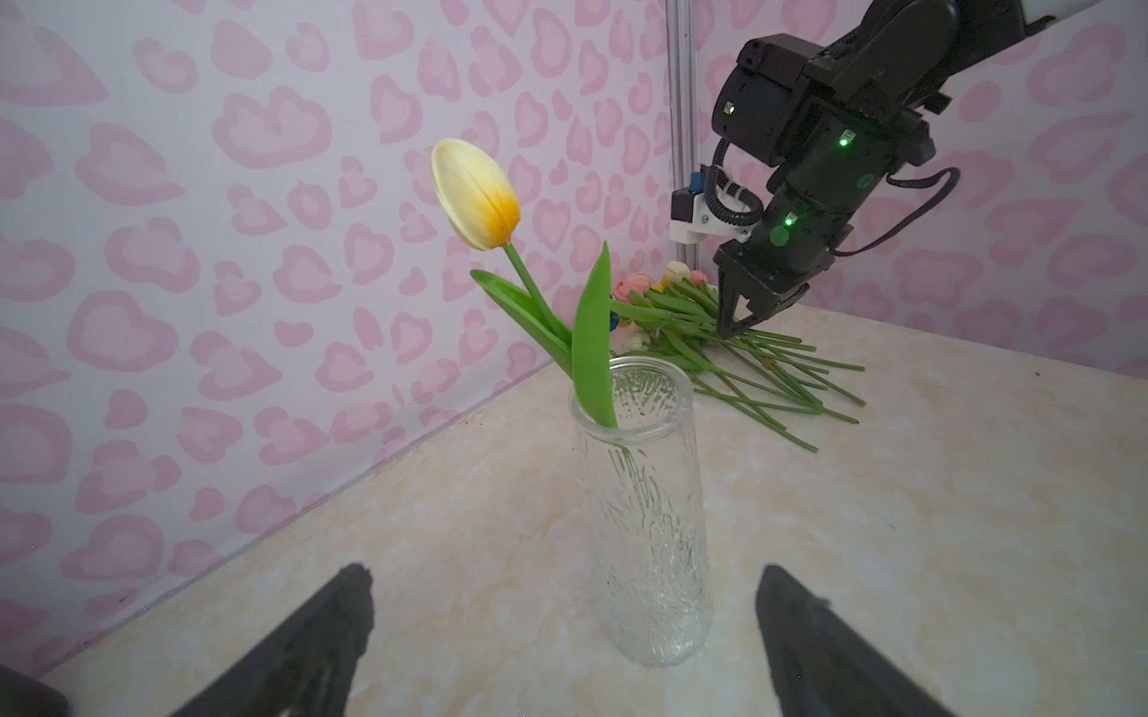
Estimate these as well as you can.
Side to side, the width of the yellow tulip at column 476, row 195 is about 0.03 metres.
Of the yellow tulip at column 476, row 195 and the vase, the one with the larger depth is the vase.
